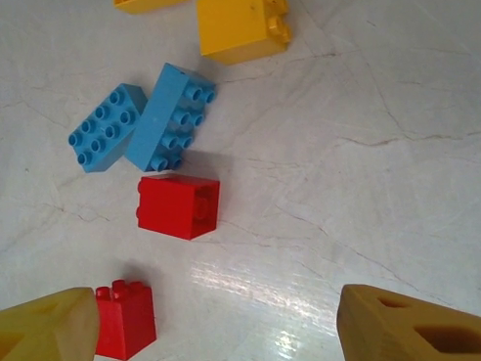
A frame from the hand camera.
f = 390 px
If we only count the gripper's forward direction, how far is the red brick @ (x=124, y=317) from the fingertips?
About 11.0 centimeters along the axis.
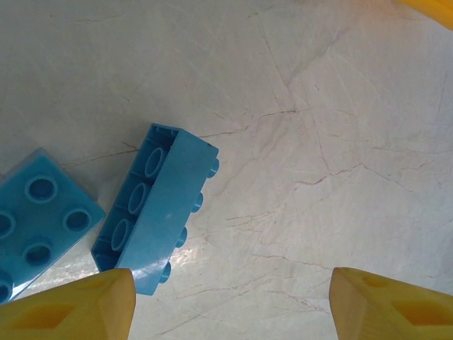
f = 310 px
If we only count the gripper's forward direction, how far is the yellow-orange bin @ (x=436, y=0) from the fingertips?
About 14.2 centimeters along the axis.
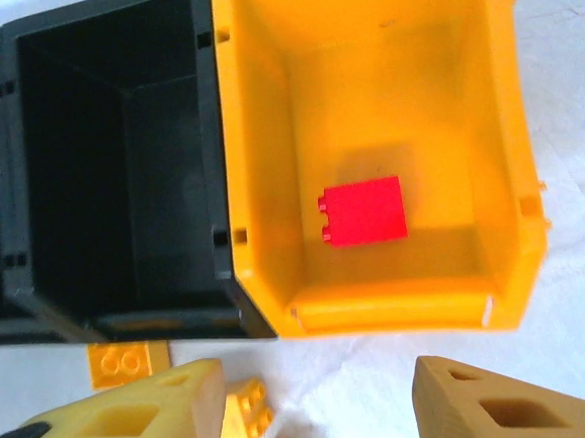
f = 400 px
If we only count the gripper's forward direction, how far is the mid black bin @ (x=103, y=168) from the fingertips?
About 17.4 centimeters along the axis.
